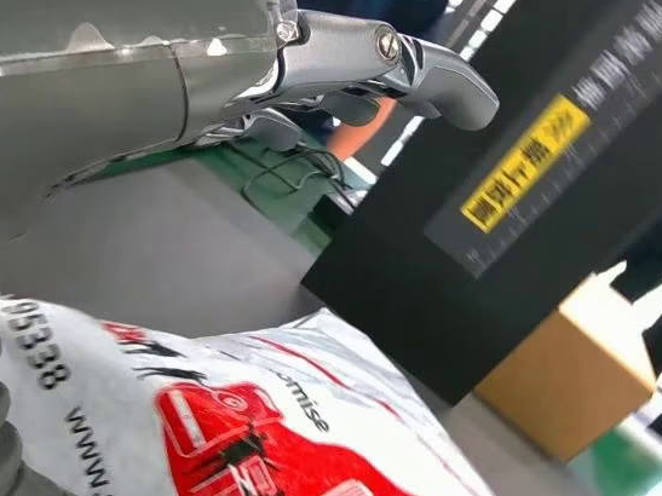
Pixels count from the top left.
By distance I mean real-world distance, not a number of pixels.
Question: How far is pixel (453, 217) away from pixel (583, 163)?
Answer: ~3.4 in

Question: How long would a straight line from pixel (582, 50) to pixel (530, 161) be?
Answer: ~2.7 in

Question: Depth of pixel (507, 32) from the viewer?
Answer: ~12.0 in

